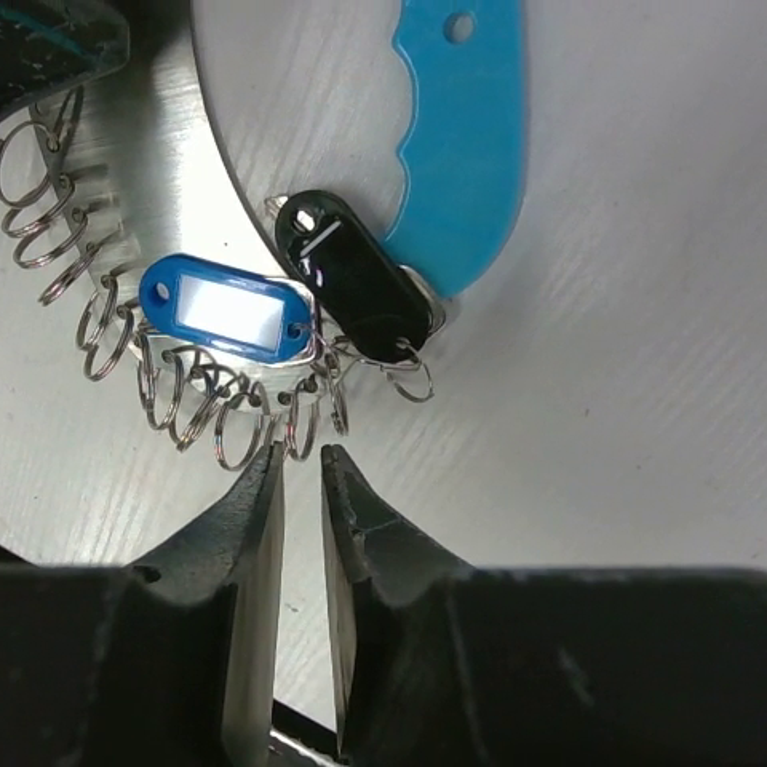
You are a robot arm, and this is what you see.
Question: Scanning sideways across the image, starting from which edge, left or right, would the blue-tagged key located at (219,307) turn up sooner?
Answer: left

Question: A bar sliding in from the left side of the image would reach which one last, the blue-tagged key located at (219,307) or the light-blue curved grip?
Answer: the light-blue curved grip

